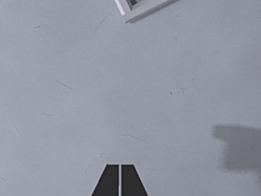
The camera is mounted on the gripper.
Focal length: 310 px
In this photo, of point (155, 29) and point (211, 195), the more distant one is point (211, 195).
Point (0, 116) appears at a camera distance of 16 cm.
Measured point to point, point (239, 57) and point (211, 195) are 9 cm apart.
